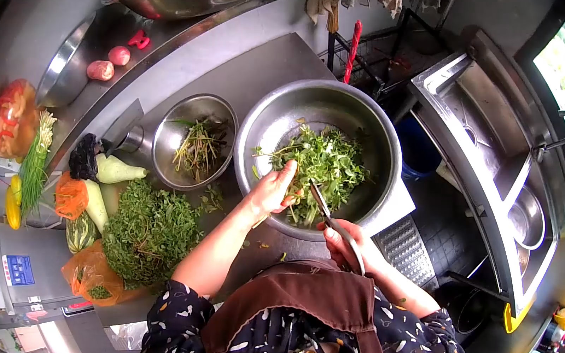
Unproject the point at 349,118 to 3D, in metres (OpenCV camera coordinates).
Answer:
(0.191, -0.165, 0.580)

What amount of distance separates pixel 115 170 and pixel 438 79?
123.1 cm

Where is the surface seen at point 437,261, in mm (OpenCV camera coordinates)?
(1176, 635, 1233)

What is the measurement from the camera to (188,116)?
2.044ft

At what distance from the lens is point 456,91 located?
2.550ft

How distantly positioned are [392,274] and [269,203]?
24.5 centimetres

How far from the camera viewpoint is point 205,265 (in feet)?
1.03

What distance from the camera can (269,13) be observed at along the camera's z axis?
0.58 m

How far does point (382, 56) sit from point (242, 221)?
1.22m

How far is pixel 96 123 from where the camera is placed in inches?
22.78

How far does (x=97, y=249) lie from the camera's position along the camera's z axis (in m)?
0.51

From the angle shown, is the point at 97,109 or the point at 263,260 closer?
the point at 97,109

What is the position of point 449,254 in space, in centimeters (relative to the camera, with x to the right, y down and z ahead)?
(129.9, 59.0, 122.7)

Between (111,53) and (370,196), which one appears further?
(370,196)

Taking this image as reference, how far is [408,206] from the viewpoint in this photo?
538 millimetres

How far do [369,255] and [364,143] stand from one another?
33.9cm

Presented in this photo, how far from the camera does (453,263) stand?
121.3 centimetres

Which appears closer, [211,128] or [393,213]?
[393,213]

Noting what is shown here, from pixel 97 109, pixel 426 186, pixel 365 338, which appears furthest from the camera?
pixel 426 186

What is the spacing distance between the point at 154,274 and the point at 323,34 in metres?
1.12

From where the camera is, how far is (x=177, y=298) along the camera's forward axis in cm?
26.7

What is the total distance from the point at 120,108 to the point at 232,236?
68.5 centimetres

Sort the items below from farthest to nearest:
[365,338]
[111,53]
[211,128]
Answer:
[211,128], [111,53], [365,338]
